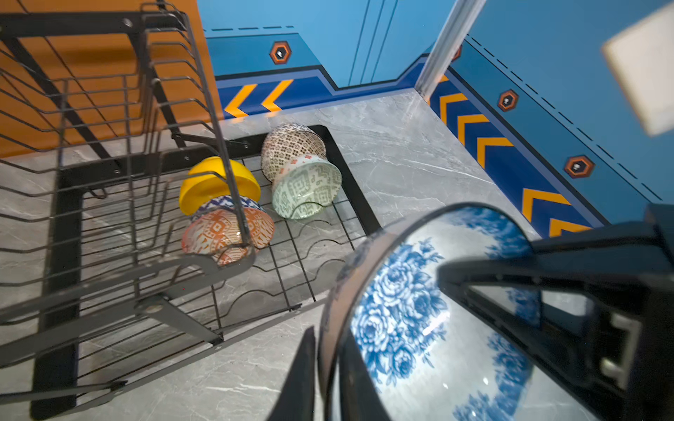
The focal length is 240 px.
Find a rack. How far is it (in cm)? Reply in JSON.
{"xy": [130, 307], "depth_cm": 11.4}
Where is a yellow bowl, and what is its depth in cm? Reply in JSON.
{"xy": [204, 187], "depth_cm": 31.5}
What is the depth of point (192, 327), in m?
0.176
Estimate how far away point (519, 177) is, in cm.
57.7
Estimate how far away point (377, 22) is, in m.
0.520
